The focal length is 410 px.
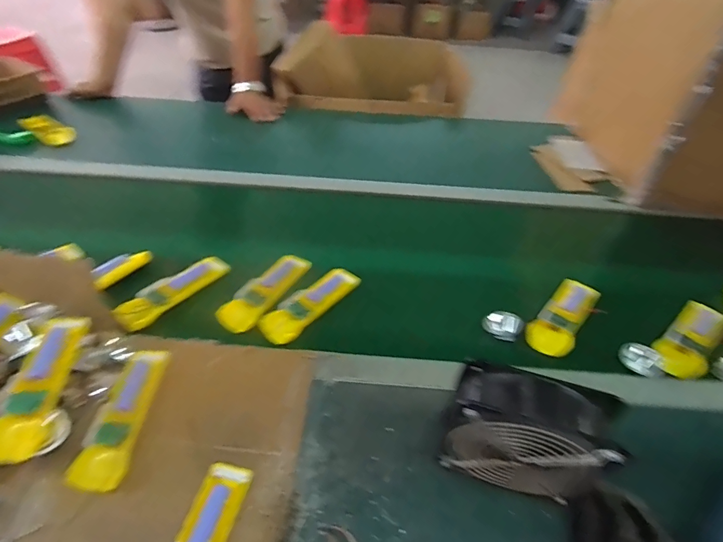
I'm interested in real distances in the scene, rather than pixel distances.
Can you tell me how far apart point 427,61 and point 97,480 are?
54.17 inches

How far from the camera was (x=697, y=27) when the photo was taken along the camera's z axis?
90.6 centimetres

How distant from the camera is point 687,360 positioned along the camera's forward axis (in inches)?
20.36

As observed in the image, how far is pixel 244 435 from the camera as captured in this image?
0.46m

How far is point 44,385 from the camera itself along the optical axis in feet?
1.37

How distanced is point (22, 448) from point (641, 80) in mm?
1323

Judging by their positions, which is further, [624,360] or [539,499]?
[624,360]

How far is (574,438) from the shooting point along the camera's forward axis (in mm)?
353

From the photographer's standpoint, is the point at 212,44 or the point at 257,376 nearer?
the point at 257,376

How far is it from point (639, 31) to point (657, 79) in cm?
14.8

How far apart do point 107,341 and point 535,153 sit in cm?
86.3

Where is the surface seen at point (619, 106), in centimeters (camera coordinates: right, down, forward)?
(66.3, -42.3, 106.2)

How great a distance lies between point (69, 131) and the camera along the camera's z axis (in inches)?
34.83

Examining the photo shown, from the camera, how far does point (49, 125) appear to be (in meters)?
0.91

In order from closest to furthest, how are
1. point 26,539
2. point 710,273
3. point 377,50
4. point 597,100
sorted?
point 26,539, point 710,273, point 597,100, point 377,50

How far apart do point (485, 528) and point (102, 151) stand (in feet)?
3.73

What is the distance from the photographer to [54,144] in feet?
2.88

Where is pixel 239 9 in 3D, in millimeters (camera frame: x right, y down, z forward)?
(-306, -655, 1034)

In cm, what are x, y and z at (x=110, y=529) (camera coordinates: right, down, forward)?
(-23.5, 24.2, 38.7)

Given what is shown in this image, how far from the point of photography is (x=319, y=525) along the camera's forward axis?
408 mm

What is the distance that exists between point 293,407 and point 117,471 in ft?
0.61

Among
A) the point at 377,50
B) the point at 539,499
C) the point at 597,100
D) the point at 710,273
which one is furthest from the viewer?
the point at 377,50

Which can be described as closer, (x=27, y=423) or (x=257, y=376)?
(x=27, y=423)
